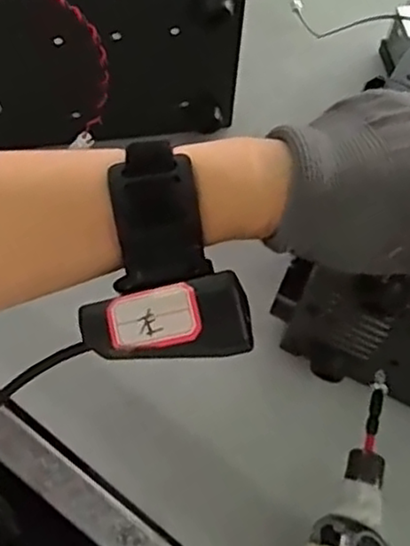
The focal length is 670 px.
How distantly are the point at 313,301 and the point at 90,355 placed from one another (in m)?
0.146

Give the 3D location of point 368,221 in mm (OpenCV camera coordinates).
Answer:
(67, -22, 275)

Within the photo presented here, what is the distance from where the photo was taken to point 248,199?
28.3 cm

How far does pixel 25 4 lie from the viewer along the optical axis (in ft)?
1.250

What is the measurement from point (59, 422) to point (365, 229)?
0.234 m

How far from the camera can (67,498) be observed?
401mm

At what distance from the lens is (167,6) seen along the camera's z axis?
395mm

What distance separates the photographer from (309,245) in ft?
0.941

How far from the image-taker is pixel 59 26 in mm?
396

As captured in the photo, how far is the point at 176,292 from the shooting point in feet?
0.942

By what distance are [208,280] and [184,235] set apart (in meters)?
0.022

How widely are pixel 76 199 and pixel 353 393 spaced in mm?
221

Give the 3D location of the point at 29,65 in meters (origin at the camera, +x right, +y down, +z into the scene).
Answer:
(-0.114, -0.135, 0.419)

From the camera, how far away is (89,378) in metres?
0.425

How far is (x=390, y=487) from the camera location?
427mm

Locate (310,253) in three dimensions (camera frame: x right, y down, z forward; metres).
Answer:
(0.045, -0.009, 0.289)
